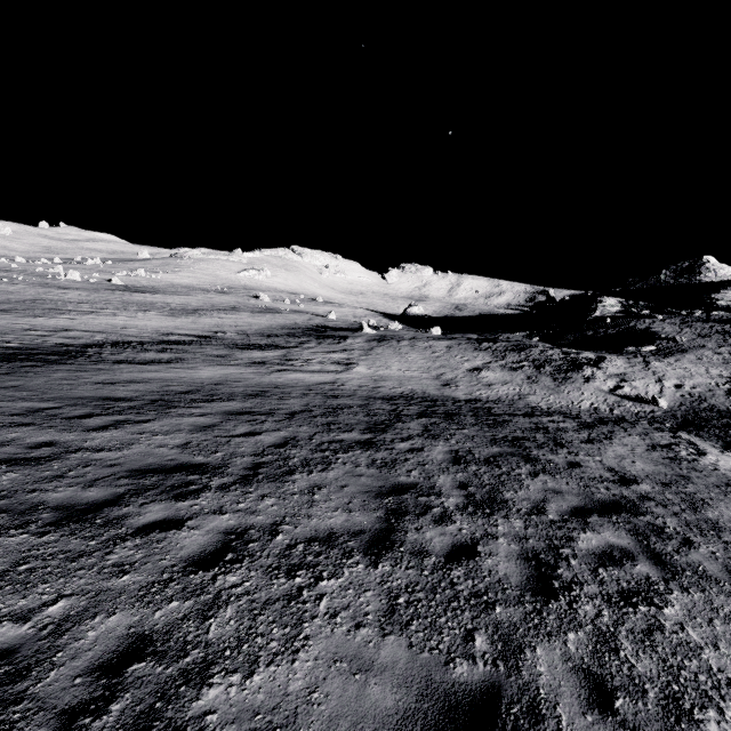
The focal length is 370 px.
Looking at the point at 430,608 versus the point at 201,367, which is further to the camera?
the point at 201,367

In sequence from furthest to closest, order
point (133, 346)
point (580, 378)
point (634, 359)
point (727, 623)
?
point (634, 359) → point (580, 378) → point (133, 346) → point (727, 623)

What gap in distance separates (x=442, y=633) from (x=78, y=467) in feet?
21.0

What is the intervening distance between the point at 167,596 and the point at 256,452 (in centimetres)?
419

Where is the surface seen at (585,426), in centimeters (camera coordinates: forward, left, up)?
(1418, -853, -237)

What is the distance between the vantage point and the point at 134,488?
19.2ft

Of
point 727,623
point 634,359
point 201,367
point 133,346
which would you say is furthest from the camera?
point 634,359

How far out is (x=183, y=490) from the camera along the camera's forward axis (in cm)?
597

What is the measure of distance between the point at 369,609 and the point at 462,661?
1010 mm

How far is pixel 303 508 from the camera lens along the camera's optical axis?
5820 millimetres

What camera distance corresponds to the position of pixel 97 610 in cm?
351

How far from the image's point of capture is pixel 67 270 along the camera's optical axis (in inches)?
2753

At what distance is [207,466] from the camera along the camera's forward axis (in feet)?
22.9

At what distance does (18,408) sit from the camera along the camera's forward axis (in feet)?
29.6

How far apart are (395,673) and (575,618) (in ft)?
7.39

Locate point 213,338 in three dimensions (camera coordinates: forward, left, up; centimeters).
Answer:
(2656, 1108, 195)

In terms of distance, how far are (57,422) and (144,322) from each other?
24.3 m

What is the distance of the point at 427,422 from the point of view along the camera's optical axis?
12.1 metres

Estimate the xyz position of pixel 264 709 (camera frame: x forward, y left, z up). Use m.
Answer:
(2.81, 0.78, -2.65)

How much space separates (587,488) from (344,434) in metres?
5.77

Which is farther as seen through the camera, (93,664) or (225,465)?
(225,465)

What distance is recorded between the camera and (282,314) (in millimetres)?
48781

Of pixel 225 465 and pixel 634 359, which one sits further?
pixel 634 359
